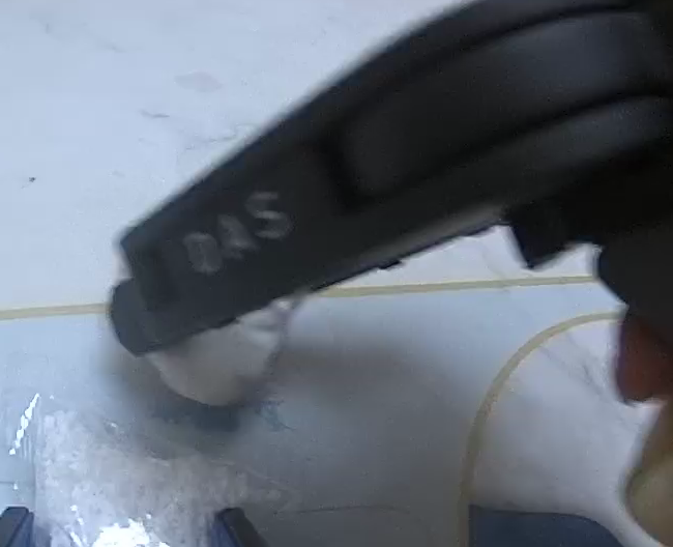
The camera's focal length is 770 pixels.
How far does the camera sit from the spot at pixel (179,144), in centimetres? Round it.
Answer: 30 cm
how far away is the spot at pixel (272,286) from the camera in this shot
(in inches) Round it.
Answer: 4 in
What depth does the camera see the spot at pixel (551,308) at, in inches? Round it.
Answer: 12 in
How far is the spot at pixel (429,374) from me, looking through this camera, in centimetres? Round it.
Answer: 25 cm
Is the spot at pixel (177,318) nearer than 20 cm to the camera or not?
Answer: yes
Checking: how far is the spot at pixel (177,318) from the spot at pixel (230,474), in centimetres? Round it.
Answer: 6 cm
